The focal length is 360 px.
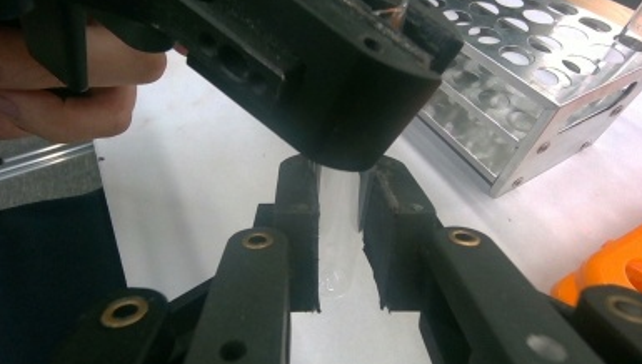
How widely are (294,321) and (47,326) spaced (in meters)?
0.145

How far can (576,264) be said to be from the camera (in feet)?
0.670

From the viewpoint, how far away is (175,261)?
19.7 cm

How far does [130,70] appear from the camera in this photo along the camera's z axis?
0.117 metres

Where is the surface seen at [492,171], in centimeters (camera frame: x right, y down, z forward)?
(10.7, -0.7, 22.7)

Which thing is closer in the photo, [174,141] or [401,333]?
[401,333]

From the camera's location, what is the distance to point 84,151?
113.7 centimetres

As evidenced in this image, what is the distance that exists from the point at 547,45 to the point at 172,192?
23.8 cm

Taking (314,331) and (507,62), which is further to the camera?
(507,62)

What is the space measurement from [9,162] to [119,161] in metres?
1.189

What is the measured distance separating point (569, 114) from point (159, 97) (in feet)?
0.898

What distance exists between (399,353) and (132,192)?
18.1cm

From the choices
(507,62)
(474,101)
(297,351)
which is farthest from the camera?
(474,101)

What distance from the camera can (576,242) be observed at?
0.213 metres

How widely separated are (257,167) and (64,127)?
128 mm

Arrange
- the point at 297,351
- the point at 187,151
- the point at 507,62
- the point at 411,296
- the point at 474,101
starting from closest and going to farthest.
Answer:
the point at 411,296 → the point at 297,351 → the point at 507,62 → the point at 474,101 → the point at 187,151

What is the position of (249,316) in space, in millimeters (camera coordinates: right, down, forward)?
(-11, 20, 54)

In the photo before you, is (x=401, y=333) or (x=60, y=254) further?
(x=60, y=254)

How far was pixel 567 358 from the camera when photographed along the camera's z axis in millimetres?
47

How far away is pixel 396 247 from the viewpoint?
79 mm

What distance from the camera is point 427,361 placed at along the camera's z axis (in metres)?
0.168

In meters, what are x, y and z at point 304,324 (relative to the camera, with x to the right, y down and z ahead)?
(-0.008, 0.070, 0.177)

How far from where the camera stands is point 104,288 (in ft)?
0.702
